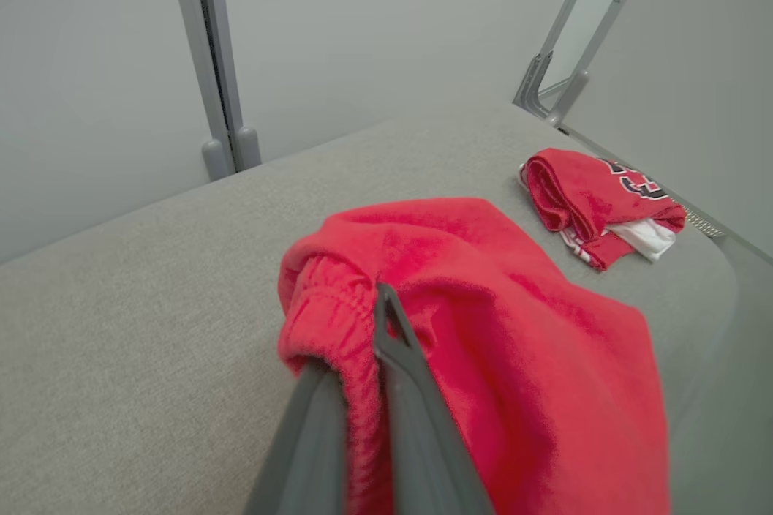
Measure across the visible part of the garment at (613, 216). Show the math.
Physical size ≈ 18.6 cm
Endpoints: (539, 151), (658, 256)
Size in the image = √((658 − 539)² + (256 − 151)²) = 159 px
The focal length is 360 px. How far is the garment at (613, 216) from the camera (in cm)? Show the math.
Depth = focal length × physical size / size in the image = 360 × 18.6 / 159 = 42.1 cm
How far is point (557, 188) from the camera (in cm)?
40.3
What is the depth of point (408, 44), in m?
0.776
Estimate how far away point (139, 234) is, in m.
0.358
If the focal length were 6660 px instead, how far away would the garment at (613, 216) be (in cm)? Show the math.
Depth = focal length × physical size / size in the image = 6660 × 18.6 / 159 = 779.1 cm
